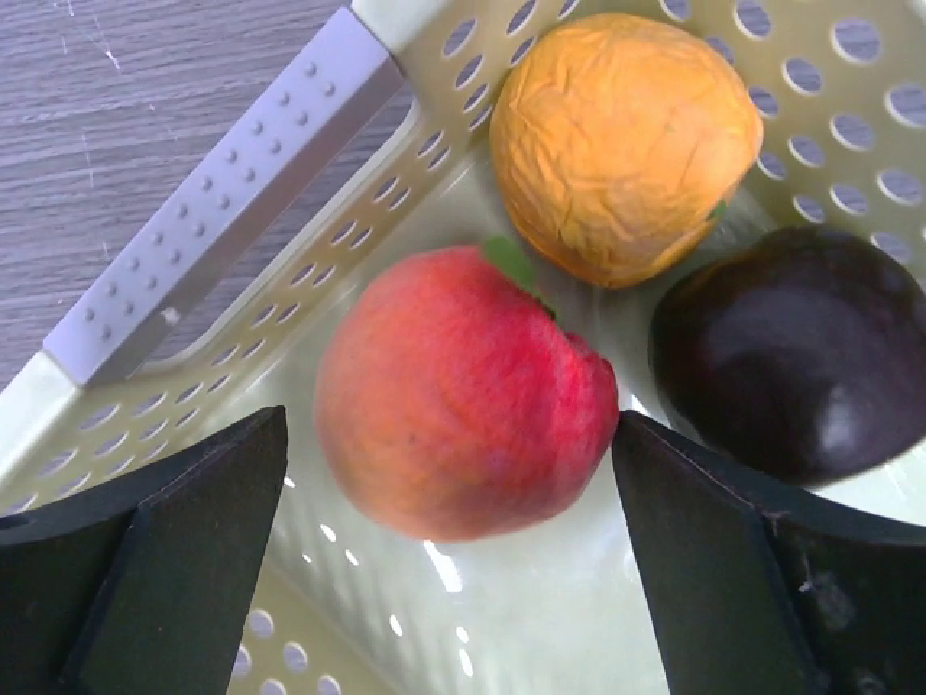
Input: lateral offset of the peach located at x=463, y=391 from the gripper fingers (cm)?
Output: 0.4 right
Input: Tell me how far into the scene the peach located at x=463, y=391 sits, measured from the camera. Use cm.
Output: 11.4
